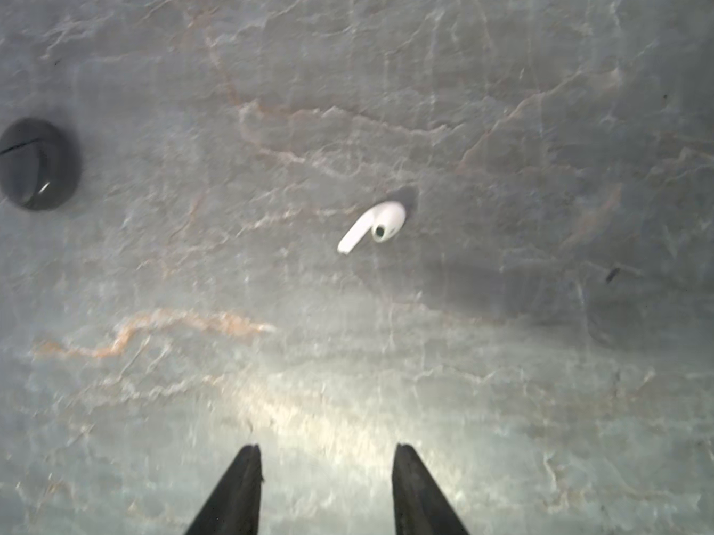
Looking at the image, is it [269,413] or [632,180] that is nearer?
[632,180]

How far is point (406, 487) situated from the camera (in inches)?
3.15

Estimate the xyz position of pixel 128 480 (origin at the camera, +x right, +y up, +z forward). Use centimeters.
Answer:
(-13.8, -12.0, 20.6)

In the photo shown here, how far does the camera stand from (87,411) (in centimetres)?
20.9

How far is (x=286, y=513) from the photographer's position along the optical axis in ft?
0.599

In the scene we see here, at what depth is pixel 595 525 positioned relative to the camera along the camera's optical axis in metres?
0.152

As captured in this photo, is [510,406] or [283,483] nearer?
[510,406]

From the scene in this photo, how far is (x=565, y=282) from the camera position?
148 mm

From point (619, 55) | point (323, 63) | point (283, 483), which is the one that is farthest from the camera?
point (283, 483)

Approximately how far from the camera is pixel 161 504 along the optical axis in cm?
20.1

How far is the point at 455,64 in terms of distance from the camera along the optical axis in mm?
150

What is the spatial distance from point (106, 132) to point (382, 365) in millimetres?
194

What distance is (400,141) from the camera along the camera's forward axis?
157 millimetres

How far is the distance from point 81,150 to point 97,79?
0.129ft

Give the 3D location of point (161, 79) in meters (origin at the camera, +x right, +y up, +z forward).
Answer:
(-0.105, 0.094, 0.181)

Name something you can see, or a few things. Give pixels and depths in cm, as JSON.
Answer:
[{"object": "black case", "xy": [36, 164], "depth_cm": 17.9}, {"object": "white earbud", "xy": [373, 225], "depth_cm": 15.1}]

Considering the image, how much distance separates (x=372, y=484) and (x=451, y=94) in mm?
166

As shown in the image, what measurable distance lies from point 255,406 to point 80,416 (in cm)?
12.6
